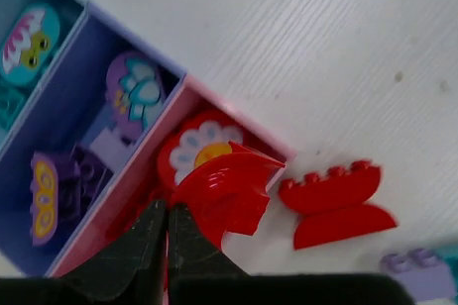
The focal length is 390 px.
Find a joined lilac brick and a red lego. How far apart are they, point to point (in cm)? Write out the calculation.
Joined lilac brick: at (420, 270), depth ~ 23.0 cm
Red lego: at (332, 205), depth ~ 24.0 cm
Offset across the image ~ 6.3 cm
Depth offset = 24.0 - 23.0 = 1.0 cm
Total distance = sqrt(offset across the image**2 + depth offset**2) = sqrt(6.3**2 + 1.0**2) = 6.4 cm
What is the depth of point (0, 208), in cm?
28.7
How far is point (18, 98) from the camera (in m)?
0.301
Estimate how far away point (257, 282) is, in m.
0.033
